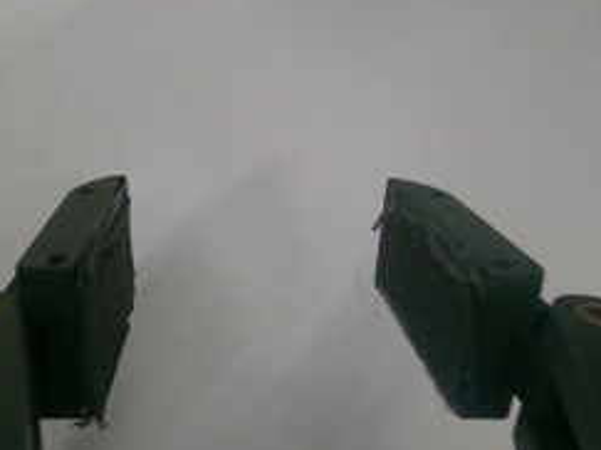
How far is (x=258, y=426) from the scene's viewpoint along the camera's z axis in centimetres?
12.2

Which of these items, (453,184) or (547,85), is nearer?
(453,184)

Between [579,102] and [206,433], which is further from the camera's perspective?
[579,102]

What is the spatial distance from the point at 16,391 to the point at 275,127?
108 mm

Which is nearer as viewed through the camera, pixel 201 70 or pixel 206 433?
pixel 206 433

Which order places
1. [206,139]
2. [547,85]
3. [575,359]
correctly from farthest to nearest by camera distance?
[547,85], [206,139], [575,359]

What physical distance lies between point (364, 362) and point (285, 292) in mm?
26

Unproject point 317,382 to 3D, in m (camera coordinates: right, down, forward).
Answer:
(0.004, 0.038, 0.130)

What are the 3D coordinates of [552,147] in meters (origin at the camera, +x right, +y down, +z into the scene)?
(0.077, -0.024, 0.179)

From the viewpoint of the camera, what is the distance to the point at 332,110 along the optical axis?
6.26 inches

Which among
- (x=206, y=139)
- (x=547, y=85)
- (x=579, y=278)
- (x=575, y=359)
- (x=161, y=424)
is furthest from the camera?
(x=547, y=85)

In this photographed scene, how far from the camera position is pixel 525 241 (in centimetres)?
16.3

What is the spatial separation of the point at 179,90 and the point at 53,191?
0.045 metres

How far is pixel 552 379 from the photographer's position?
70 millimetres

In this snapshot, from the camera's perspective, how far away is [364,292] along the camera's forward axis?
5.59 inches

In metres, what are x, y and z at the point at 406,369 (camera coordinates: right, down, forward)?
(0.026, 0.036, 0.138)

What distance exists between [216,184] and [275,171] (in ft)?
0.056

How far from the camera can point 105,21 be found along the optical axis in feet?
0.480

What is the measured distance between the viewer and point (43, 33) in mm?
139

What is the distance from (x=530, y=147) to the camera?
0.579ft

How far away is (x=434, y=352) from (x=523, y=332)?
0.015 m

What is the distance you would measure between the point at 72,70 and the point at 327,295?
9.0 centimetres

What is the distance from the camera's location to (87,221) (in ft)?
0.274
